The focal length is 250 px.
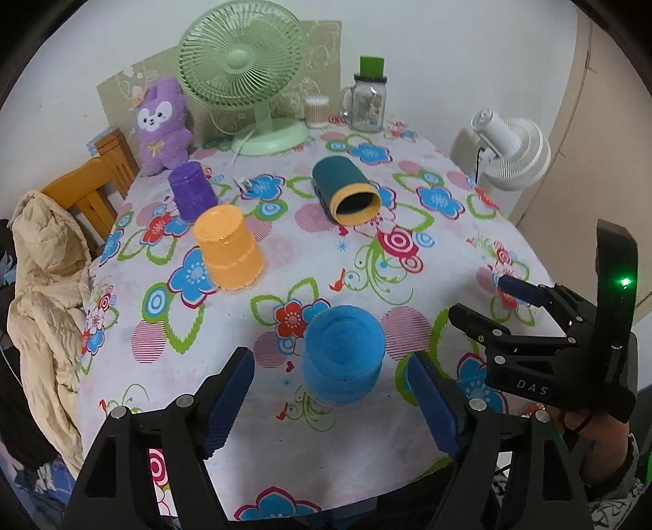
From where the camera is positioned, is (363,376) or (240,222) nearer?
(363,376)

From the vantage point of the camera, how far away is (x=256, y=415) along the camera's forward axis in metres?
0.201

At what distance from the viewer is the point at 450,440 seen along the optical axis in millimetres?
65

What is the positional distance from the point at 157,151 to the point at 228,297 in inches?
16.41

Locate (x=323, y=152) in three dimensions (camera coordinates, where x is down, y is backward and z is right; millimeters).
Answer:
(-260, -442, -10)

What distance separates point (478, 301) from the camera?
0.263 m

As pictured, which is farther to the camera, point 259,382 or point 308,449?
point 259,382

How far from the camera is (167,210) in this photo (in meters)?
0.362

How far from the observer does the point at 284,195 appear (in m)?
0.364

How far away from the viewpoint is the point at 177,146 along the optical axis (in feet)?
1.343

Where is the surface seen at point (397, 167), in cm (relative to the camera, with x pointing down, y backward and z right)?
(-21.5, -41.1, 12.7)

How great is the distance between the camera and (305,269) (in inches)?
11.34

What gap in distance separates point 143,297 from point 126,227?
0.198m

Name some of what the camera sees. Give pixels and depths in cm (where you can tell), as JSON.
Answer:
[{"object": "dark green cup", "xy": [346, 197]}, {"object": "orange cup", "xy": [228, 252], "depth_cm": 22.8}, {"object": "purple cup", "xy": [192, 197], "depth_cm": 30.2}, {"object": "blue cup", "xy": [343, 358], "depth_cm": 15.4}]

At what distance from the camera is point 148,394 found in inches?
7.97

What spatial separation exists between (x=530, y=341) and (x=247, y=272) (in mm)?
260

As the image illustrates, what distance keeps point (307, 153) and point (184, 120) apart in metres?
0.304

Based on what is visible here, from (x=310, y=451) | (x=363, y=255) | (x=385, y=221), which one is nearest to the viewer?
(x=310, y=451)
